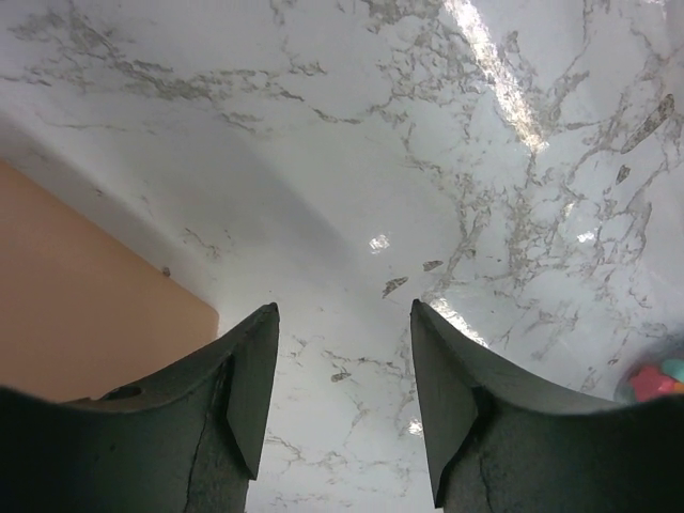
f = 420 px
Find the depth of pixel (348, 207). (Unit: metres)
Answer: Pixel (348, 207) sits about 0.172 meters away.
Find how much deeper pixel (535, 277) is than pixel (625, 130) in this image. (Unit: metres)
Answer: Around 0.036 meters deeper.
Any idea how far pixel (625, 130) is from pixel (269, 193) (metres)?
Answer: My estimate is 0.149 meters.
Which sits in front relative to the camera, pixel (208, 323) or pixel (17, 185)?
Answer: pixel (17, 185)
